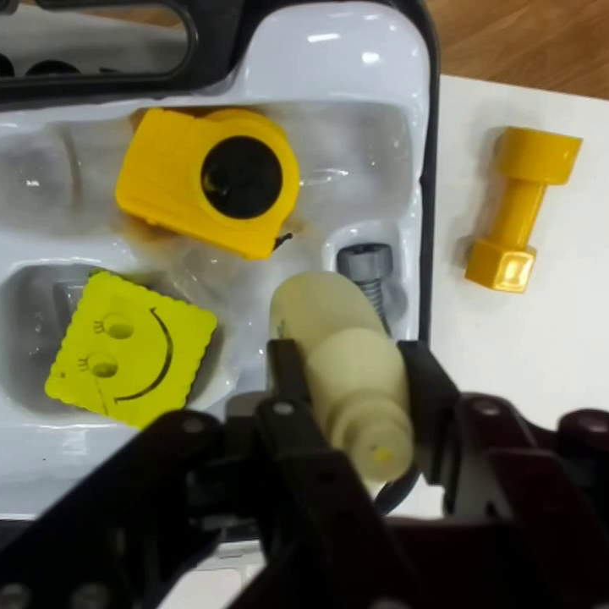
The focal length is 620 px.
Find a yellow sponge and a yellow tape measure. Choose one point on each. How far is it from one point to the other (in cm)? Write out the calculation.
Yellow sponge: at (137, 347), depth ≈ 22.5 cm
Yellow tape measure: at (196, 168), depth ≈ 22.1 cm
Offset in the image plane ≈ 6.7 cm
Depth offset = 22.5 - 22.1 = 0.4 cm
Straight-line distance = √(offset in the image plane² + depth offset²) = √(6.7² + 0.4²) = 6.7 cm
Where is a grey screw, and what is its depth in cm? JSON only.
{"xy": [364, 261], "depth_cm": 22.8}
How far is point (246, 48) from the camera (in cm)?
20.5
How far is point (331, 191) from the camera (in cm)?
25.0
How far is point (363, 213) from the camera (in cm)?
23.4
